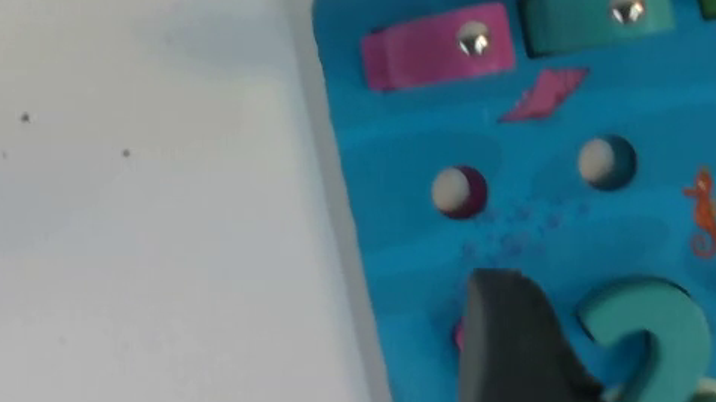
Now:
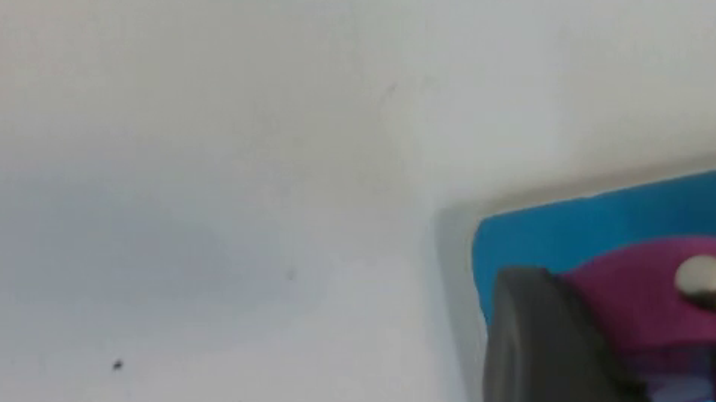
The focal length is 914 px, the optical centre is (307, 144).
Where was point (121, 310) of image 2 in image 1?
[34, 74]
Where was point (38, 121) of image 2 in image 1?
out of view
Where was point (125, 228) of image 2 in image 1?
[35, 4]
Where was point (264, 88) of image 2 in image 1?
out of view
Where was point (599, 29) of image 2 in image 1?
out of view
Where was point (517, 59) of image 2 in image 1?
out of view
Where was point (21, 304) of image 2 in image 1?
out of view
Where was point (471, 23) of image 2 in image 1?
out of view
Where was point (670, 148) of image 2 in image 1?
out of view
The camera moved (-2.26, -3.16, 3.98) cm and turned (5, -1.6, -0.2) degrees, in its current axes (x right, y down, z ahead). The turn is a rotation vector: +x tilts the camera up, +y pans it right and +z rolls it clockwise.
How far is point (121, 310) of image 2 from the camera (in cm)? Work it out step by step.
In image 1: (34, 74)
Lens distortion: small
With the camera's turn undone = (34, 74) rotated by (-5, 1.6, 0.2) degrees = (62, 153)
Shift in y = 153 − 310 = -157 px
Pixels from centre = 153 − 144 = 9 px
Depth = (focal length × move down − pixels from centre × move ahead) ÷ shift = (914 × (-3.16) − 9 × 3.98) ÷ (-157) = (-2888.24 − 35.82) ÷ (-157) = -2924.06 ÷ (-157) = 18.6 cm
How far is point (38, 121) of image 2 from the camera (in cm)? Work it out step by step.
In image 1: out of view, so can't triangulate
Depth ≈ 19.0 cm
